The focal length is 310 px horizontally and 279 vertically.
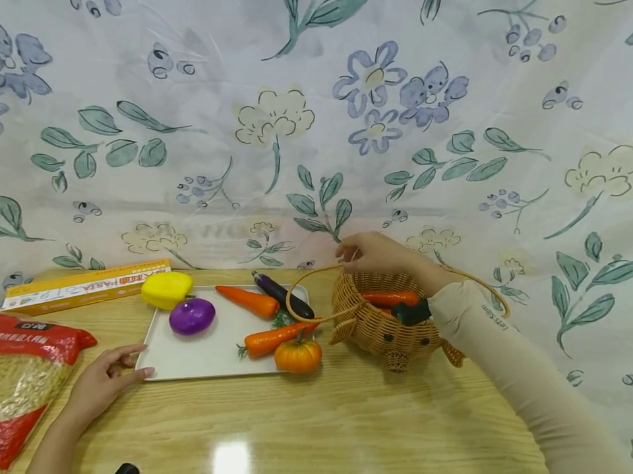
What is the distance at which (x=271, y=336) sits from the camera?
0.556 m

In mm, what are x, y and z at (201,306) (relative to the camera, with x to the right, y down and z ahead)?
(-210, 143, 574)

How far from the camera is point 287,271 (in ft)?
2.419

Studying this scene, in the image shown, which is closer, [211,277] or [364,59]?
[364,59]

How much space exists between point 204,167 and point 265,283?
28.6cm

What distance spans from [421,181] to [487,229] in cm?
21.1

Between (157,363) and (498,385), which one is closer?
(498,385)

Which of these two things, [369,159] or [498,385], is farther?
[369,159]

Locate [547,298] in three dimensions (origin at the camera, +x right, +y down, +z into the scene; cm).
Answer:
(42.5, 12.6, 57.8)

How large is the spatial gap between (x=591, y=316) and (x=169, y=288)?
71.1 centimetres

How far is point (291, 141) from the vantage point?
1.765ft

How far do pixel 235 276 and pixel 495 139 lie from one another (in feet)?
1.973

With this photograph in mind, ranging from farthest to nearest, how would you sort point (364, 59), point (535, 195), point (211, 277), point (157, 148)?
point (211, 277) > point (535, 195) > point (157, 148) > point (364, 59)

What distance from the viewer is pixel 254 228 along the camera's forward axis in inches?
26.08

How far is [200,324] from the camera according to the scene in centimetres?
56.7

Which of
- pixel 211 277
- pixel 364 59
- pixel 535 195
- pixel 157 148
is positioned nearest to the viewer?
pixel 364 59

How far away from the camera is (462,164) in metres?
0.611

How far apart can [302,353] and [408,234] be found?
0.387m

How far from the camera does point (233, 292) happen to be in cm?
64.7

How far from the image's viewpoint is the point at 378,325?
20.11 inches

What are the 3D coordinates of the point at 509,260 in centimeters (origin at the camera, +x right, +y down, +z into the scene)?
(40.0, 5.5, 65.2)

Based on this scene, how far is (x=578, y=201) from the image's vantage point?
508 millimetres

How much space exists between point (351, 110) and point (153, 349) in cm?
56.1
